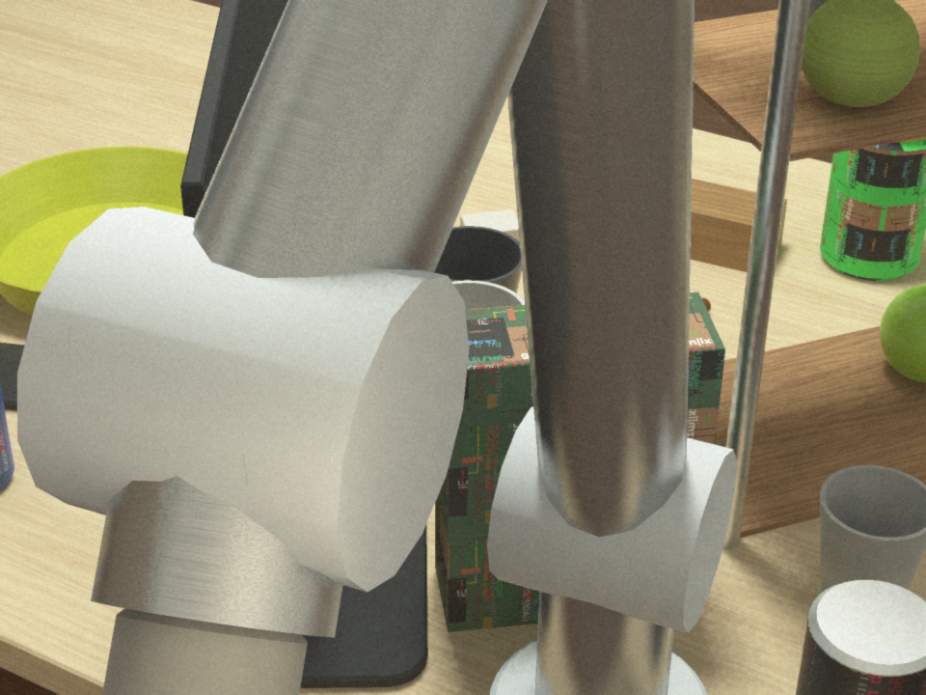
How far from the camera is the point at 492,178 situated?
5.163ft

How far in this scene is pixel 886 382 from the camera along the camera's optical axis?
4.295ft

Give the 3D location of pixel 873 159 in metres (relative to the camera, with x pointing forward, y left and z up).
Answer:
(1.371, -0.324, 0.148)

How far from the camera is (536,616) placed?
3.596ft

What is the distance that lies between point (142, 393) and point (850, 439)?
84.1cm

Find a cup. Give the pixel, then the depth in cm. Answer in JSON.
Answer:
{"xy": [874, 514], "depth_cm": 111.5}

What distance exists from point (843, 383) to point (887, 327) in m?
0.054

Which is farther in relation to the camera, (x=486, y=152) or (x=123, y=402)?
(x=486, y=152)

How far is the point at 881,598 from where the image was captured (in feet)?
3.156

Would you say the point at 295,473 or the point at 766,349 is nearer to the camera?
the point at 295,473

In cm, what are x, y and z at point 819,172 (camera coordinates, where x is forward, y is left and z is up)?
(158.7, -32.5, 16.0)

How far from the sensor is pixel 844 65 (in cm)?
101.5

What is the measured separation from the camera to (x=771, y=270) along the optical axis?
1.037 meters

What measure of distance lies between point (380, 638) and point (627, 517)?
270 mm

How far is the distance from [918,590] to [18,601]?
0.581m

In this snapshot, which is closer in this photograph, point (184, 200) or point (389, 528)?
point (389, 528)

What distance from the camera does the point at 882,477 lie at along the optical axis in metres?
1.102

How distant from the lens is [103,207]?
1.518 m
